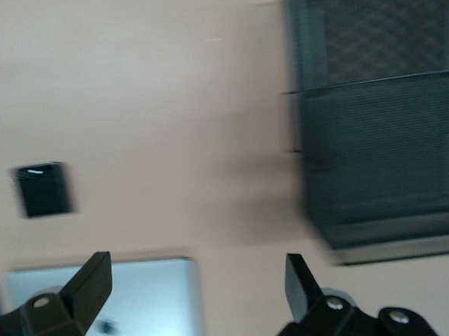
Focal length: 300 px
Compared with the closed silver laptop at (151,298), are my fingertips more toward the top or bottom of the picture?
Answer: top
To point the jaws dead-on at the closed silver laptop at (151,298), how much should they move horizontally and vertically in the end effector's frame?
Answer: left: 0.101 meters, then down: 0.219 meters
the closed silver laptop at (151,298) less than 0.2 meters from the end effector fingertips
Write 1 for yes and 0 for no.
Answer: 0
